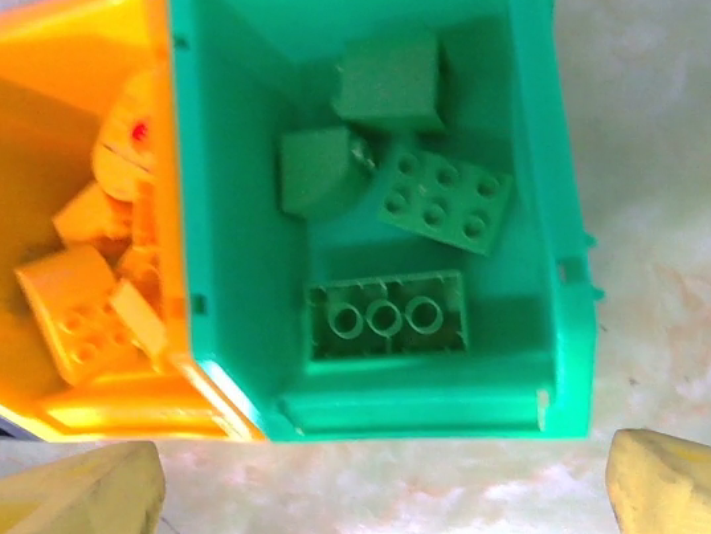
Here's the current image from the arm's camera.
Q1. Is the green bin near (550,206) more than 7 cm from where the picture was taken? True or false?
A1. true

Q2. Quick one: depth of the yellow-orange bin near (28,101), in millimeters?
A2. 246 mm.

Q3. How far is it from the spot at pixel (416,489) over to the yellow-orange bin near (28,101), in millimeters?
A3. roughly 252 mm

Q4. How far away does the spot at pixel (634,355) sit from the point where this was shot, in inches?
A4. 7.6 in.

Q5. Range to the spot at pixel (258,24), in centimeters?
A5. Roughly 20.5 cm from the viewpoint.

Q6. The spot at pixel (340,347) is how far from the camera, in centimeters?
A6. Around 21.0 cm.

